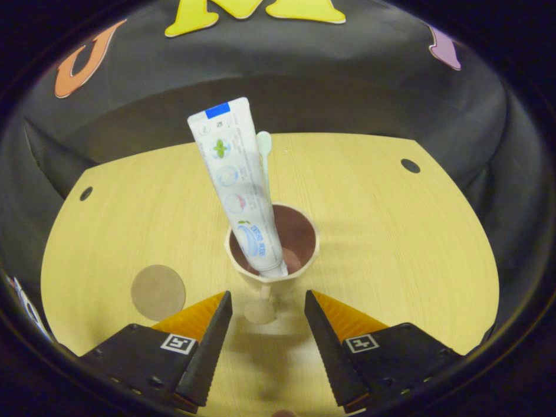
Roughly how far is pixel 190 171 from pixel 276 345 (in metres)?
0.333

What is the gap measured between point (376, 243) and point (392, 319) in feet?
0.384

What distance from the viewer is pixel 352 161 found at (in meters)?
0.347

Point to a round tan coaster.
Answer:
(158,292)

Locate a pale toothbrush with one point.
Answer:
[264,150]

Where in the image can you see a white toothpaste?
(236, 184)

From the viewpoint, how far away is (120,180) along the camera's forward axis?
314 millimetres

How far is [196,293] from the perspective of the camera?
18.6 cm

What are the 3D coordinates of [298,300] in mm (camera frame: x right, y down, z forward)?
(24, 111, 187)

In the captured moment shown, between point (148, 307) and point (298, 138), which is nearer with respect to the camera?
point (148, 307)

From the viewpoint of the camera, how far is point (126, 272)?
0.191 metres

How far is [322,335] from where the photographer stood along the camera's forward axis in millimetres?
88

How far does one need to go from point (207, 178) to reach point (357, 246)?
25.8 centimetres

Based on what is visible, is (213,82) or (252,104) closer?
(213,82)

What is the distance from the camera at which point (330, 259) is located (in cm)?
21.9

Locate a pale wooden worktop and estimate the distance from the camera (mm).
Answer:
(391, 243), 234 mm

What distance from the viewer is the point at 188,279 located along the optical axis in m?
0.197

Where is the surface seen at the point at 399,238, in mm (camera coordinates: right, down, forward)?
(176, 44, 238)

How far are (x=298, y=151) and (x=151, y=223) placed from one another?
29.4cm

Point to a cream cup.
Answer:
(298,234)

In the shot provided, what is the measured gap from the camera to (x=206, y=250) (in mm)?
223

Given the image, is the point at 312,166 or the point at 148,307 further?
the point at 312,166
